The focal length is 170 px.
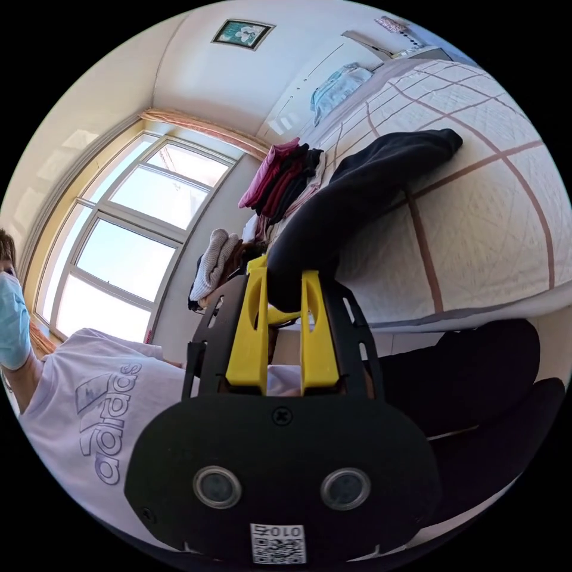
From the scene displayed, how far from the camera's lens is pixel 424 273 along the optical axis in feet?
0.586

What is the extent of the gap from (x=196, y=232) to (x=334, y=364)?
1.740m

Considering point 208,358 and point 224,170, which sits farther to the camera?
point 224,170

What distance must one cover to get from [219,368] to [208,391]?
0.036ft

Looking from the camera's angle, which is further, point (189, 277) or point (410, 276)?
point (189, 277)

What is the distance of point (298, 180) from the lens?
20.86 inches

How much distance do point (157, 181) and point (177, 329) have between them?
1.828 meters

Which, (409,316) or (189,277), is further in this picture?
(189,277)

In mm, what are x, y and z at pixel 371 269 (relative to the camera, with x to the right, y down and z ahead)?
(142, -37, 255)

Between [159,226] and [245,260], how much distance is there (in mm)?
1441

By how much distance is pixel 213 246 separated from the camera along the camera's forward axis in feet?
2.222

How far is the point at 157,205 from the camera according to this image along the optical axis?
141.3cm

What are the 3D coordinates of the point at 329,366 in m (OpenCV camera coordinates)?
(0.018, 0.031, 0.065)

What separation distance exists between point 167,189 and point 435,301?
8.042 ft

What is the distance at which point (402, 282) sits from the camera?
21.2cm

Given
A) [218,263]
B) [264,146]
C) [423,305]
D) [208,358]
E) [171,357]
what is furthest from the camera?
[264,146]

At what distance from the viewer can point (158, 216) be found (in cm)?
141.5

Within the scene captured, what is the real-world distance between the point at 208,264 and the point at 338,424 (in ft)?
2.331

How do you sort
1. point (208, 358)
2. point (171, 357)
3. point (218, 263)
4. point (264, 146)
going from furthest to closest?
point (264, 146)
point (171, 357)
point (218, 263)
point (208, 358)

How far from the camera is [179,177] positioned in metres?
1.533

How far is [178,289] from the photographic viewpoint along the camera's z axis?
4.249 feet

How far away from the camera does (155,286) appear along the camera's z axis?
136.8 cm

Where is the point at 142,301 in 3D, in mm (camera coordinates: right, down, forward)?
(-1406, 89, 1264)
